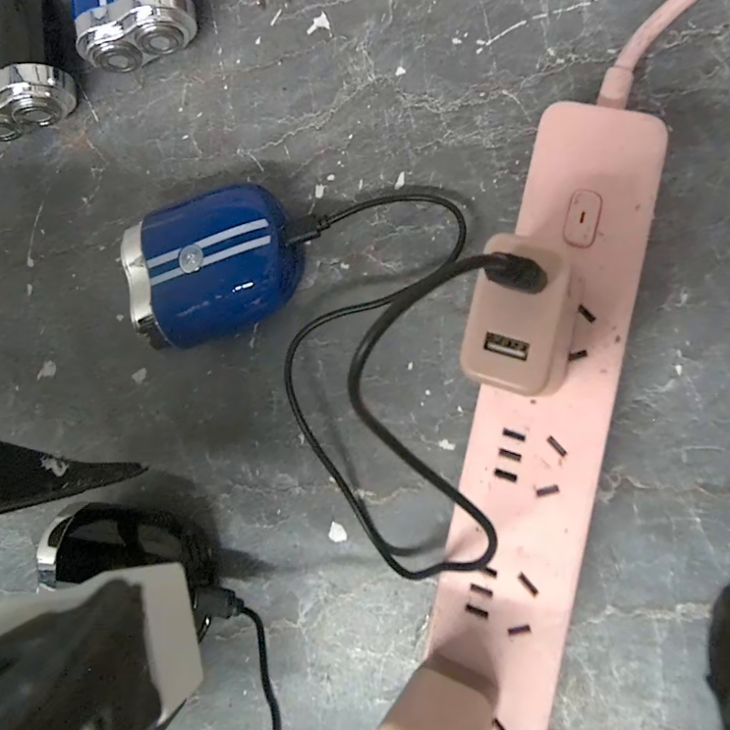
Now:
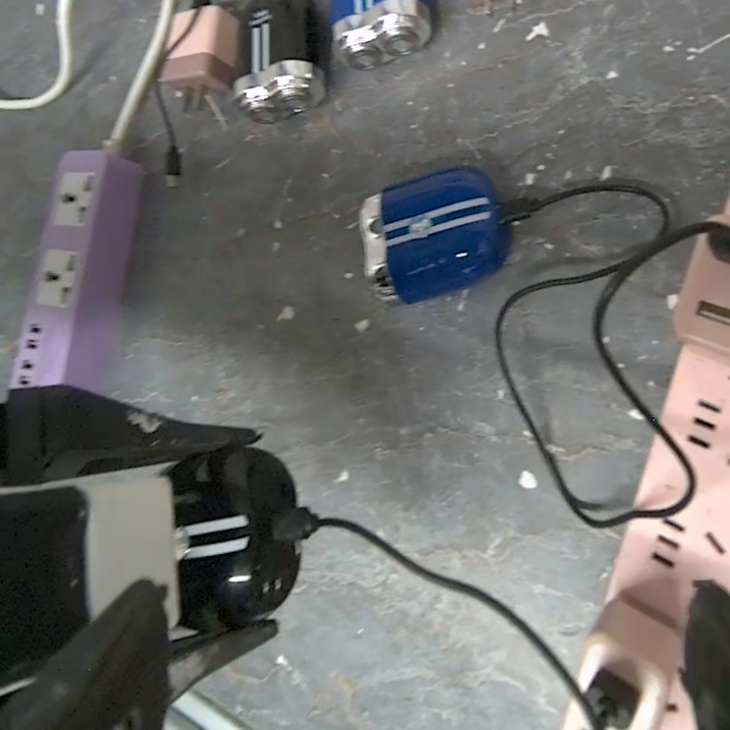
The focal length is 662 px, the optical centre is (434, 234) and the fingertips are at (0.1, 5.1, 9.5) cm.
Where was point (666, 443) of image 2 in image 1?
[464, 499]
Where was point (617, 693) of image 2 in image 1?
out of view
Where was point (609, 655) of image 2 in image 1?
out of view
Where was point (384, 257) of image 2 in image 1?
[150, 299]
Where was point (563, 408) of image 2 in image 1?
[369, 447]
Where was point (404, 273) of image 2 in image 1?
[175, 315]
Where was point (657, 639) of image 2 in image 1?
[461, 705]
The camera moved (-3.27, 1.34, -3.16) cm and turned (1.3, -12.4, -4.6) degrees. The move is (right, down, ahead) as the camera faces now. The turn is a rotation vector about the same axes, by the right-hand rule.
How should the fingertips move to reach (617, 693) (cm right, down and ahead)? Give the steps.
Same point in image 1: out of view, so can't triangulate
Depth by eye ≈ 19.7 cm
Right of the camera ≈ 5.5 cm
Down from the camera ≈ 12.8 cm
Offset = (right, down, depth) − fingertips = (5.5, 12.8, 19.7) − (0.1, 5.1, 9.5) = (5.4, 7.7, 10.2) cm
Between the fingers? no
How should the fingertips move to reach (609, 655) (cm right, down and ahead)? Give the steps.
Same point in image 1: out of view, so can't triangulate
Depth by eye ≈ 20.6 cm
Right of the camera ≈ 5.5 cm
Down from the camera ≈ 12.3 cm
Offset = (right, down, depth) − fingertips = (5.5, 12.3, 20.6) − (0.1, 5.1, 9.5) = (5.4, 7.2, 11.1) cm
Between the fingers? no
